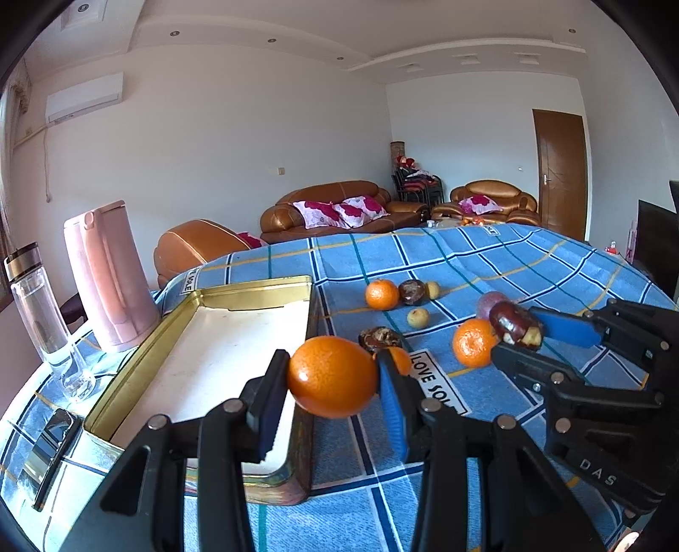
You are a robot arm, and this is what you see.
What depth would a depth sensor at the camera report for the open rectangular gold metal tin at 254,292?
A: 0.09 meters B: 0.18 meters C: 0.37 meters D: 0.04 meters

C: 0.37 meters

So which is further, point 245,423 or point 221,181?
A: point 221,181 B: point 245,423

A: point 221,181

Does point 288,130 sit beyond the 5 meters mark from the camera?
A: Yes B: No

B: No

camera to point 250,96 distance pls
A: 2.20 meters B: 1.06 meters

A: 2.20 meters

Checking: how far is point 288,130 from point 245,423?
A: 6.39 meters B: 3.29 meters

B: 3.29 meters

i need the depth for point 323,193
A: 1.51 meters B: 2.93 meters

B: 2.93 meters

